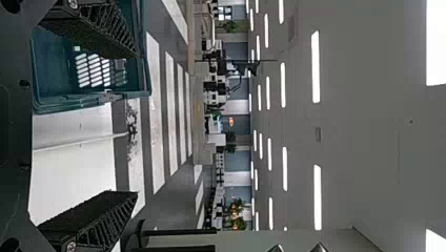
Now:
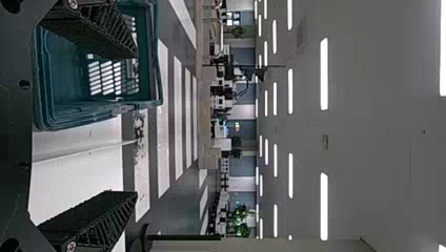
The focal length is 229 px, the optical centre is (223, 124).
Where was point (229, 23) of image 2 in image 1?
[221, 18]
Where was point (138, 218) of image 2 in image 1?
[134, 215]
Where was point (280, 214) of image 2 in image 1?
[275, 207]
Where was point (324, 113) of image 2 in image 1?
[316, 106]
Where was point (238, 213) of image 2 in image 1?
[234, 207]
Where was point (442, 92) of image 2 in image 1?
[428, 83]
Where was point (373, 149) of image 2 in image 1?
[364, 140]
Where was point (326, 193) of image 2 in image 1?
[319, 185]
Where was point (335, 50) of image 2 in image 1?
[325, 44]
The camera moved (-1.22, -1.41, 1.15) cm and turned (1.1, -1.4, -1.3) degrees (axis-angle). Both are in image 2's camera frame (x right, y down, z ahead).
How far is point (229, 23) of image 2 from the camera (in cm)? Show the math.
Match in image 1: (221, 18)
Lens distortion: small
Corrected for the turn = (221, 18) rotated by (-1.1, 1.4, 1.3) degrees = (229, 23)
Shift in x = 229 - 229 = 0 px, too small to triangulate
Depth ≈ 1341.5 cm
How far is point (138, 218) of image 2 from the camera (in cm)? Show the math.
Match in image 1: (134, 215)
Lens distortion: small
Corrected for the turn = (134, 215) rotated by (-1.1, 1.4, 1.3) degrees = (138, 217)
Shift in y = 217 - 218 = -1 px, too small to triangulate
Depth ≈ 248.6 cm
